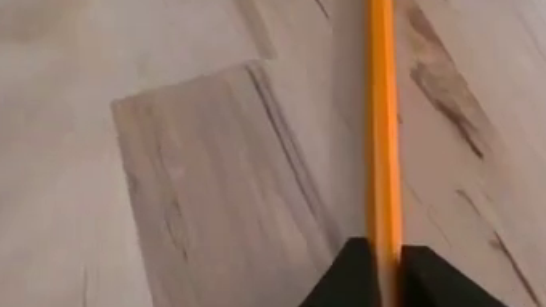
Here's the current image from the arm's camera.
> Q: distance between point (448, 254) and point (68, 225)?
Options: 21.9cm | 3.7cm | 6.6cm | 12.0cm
6.6cm
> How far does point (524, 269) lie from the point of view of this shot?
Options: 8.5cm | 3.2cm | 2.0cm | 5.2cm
8.5cm
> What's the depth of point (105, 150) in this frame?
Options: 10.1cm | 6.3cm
10.1cm
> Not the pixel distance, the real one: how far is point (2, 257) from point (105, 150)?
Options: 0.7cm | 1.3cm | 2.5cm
2.5cm
